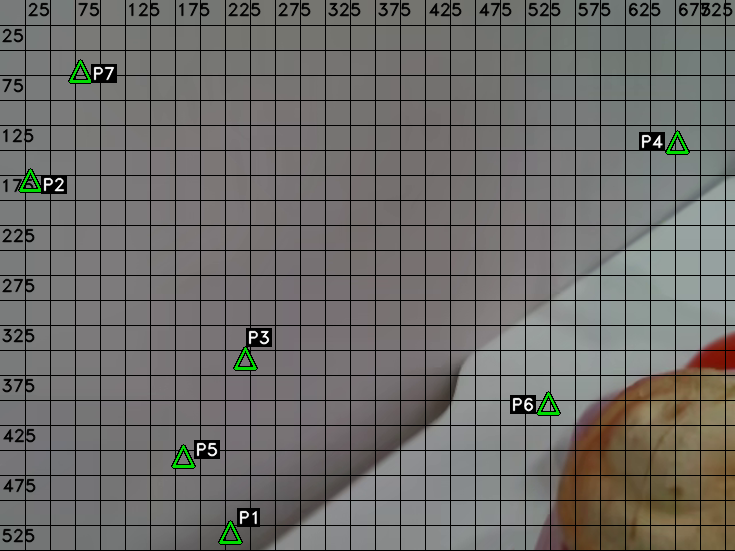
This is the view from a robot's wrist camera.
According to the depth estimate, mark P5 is 12.1 inches from the camera.
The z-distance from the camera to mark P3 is 12.1 inches.
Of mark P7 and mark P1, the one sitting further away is mark P1.
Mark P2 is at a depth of 8.4 inches.
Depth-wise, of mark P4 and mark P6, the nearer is mark P6.
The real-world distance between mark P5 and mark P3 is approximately 2.0 inches.
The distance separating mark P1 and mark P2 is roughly 8.4 inches.
